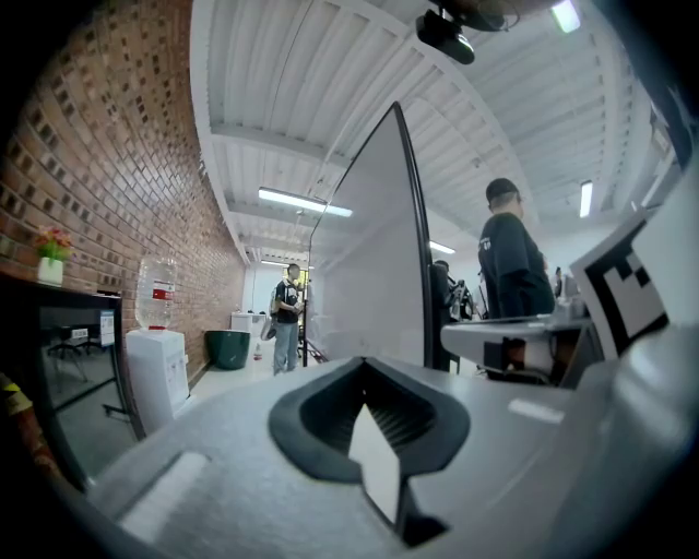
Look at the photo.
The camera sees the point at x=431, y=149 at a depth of 1.40 meters.
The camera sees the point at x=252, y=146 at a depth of 1.15 meters.
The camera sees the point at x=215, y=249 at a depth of 1.83 meters.
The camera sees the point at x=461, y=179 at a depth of 1.77 meters.
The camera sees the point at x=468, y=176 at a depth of 1.69 meters.
